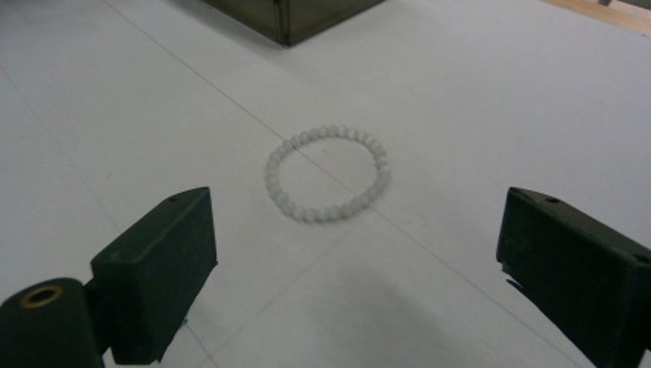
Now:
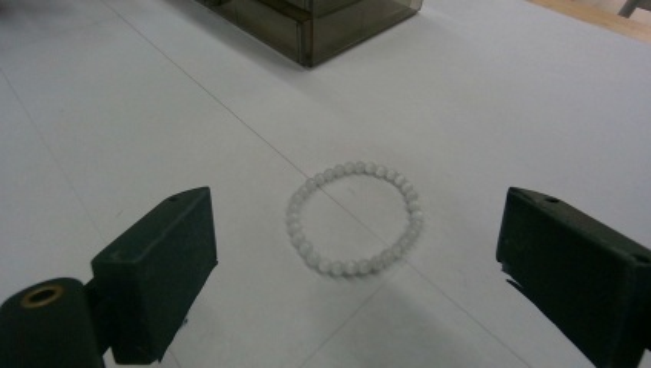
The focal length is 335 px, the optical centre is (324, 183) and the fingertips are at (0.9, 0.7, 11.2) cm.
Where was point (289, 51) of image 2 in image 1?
[268, 31]
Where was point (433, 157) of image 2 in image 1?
[402, 121]
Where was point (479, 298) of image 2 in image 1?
[439, 237]
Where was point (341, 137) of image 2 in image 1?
[316, 105]
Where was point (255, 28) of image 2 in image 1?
[236, 11]
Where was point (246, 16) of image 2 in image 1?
[227, 0]
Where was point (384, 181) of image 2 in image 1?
[355, 143]
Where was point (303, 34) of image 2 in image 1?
[280, 14]
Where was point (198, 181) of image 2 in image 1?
[184, 147]
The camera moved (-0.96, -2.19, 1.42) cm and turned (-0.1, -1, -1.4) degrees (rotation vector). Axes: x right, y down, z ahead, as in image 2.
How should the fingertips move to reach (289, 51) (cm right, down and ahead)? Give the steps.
Same point in image 1: (268, 31)
Lens distortion: small
With the camera's turn undone = (268, 31) rotated by (0.1, 1, 1.4) degrees = (278, 29)
Parallax in y = 29 - 51 = -22 px
Pixels from centre = 29 - 183 = -154 px
Depth = (focal length · move down - pixels from centre · move ahead) / parallax = (335 · (-2.19) - (-154) · 1.42) / (-22) = (-733.65 - (-218.68)) / (-22) = -514.97 / (-22) = 23.4 cm
Right of the camera = (x - centre x) · depth / focal length = (289 - 324) · 23.4 / 335 = -2.4 cm
Down from the camera = (y - centre y) · depth / focal length = (51 - 183) · 23.4 / 335 = -9.2 cm
From the fingertips = (right, down, depth) - fingertips = (-2.4, -9.2, 23.4) - (0.9, 0.7, 11.2) = (-3.3, -9.9, 12.2) cm
Between the fingers? no
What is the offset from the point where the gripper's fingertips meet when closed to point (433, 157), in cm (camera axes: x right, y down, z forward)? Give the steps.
Same point in image 1: (402, 121)
Lens distortion: small
With the camera's turn undone = (402, 121) rotated by (0.1, 1, 1.4) degrees = (410, 122)
Parallax in y = 122 - 157 = -35 px
Pixels from centre = 122 - 183 = -61 px
Depth = (focal length · move down - pixels from centre · move ahead) / parallax = (335 · (-2.19) - (-61) · 1.42) / (-35) = (-733.65 - (-86.62)) / (-35) = -647.03 / (-35) = 18.5 cm
Right of the camera = (x - centre x) · depth / focal length = (433 - 324) · 18.5 / 335 = 6.0 cm
Down from the camera = (y - centre y) · depth / focal length = (157 - 183) · 18.5 / 335 = -1.4 cm
From the fingertips = (right, down, depth) - fingertips = (6.0, -1.4, 18.5) - (0.9, 0.7, 11.2) = (5.1, -2.1, 7.3) cm
Between the fingers? no
